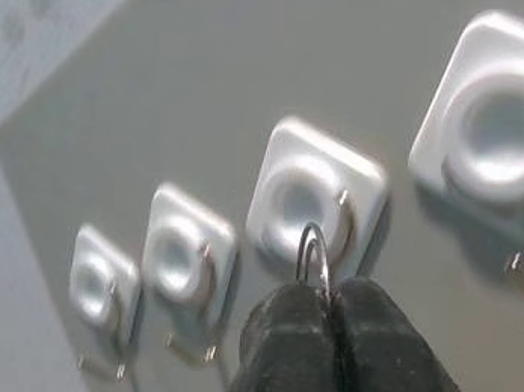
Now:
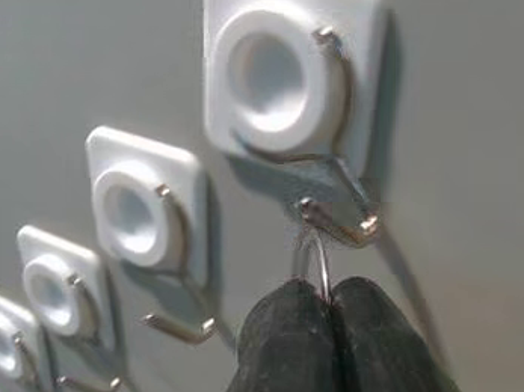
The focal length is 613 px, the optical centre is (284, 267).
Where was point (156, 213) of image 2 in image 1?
[328, 216]
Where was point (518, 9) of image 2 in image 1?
out of view
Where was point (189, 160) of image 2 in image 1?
[377, 178]
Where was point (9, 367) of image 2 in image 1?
[95, 311]
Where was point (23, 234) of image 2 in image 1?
[161, 193]
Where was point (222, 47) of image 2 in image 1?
[467, 92]
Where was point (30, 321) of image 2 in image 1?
[131, 274]
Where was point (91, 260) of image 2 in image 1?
[227, 237]
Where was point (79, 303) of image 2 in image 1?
[202, 273]
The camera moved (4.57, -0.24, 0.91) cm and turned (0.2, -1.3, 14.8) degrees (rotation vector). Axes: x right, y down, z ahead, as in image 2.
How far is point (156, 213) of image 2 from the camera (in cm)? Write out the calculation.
In image 1: (328, 216)
Lens distortion: small
With the camera's turn undone = (328, 216) rotated by (-0.2, 1.3, -14.8) degrees = (328, 207)
Shift in x = 328 - 156 = 172 px
Pixels from centre = 328 - 284 = 44 px
Depth = (focal length * move right - pixels from centre * move ahead) / shift = (613 * 4.57 - 44 * 0.91) / 172 = (2801.41 - 40.04) / 172 = 2761.37 / 172 = 16.1 cm
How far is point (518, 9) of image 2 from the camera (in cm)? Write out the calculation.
In image 1: out of view, so can't triangulate
Depth by eye: about 10.2 cm
